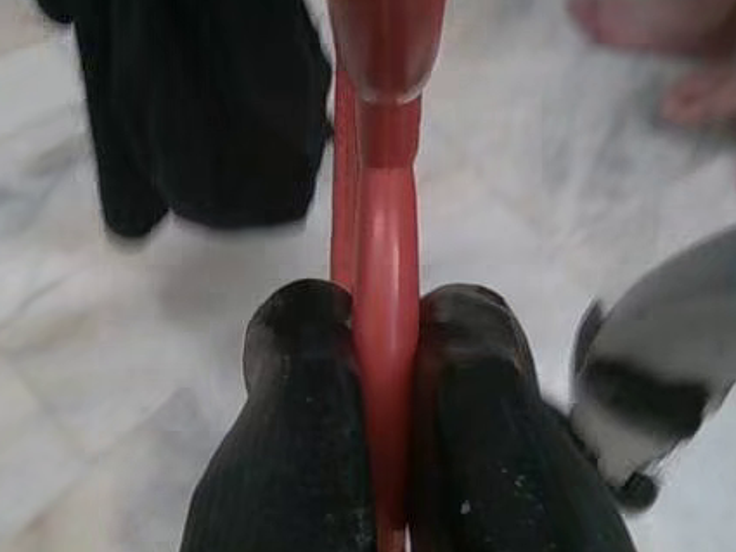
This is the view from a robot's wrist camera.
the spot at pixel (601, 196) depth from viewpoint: 93.0 cm
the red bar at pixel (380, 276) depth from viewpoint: 8.5 cm
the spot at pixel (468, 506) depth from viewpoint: 6.1 cm
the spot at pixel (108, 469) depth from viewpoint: 73.3 cm
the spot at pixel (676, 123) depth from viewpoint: 98.2 cm
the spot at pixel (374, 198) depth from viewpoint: 8.8 cm
